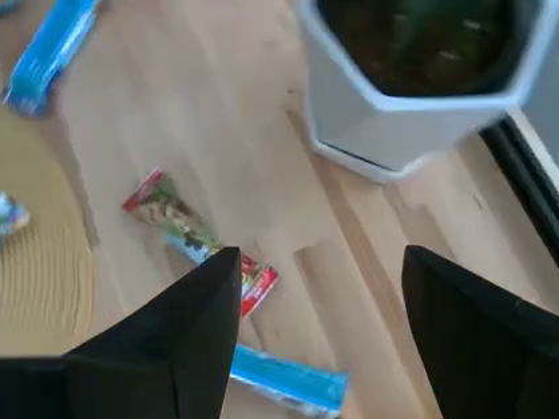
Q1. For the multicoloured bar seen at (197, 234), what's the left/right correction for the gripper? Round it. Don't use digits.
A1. left by seven centimetres

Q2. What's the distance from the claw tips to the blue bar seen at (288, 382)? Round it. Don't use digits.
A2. twenty-one centimetres

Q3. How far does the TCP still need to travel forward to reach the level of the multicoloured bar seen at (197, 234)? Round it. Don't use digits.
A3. twenty centimetres

